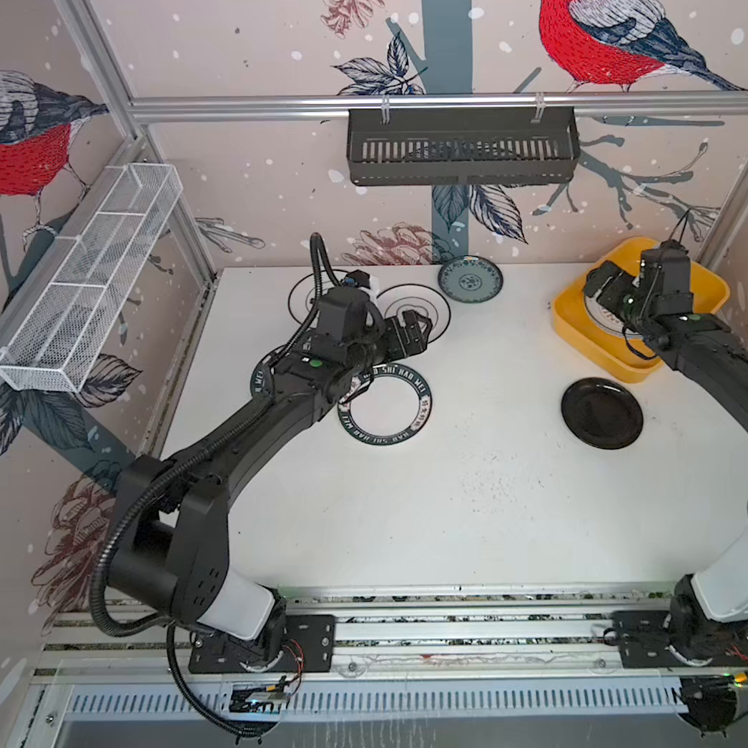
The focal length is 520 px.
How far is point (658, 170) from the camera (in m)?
1.077
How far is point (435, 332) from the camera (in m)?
1.102
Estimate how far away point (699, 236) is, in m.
1.209
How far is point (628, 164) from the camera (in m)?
1.069
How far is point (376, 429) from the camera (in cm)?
95.6
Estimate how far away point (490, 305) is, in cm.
114.8
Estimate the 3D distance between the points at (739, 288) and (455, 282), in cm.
61.6
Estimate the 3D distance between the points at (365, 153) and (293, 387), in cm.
51.7
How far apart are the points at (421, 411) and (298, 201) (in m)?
0.528
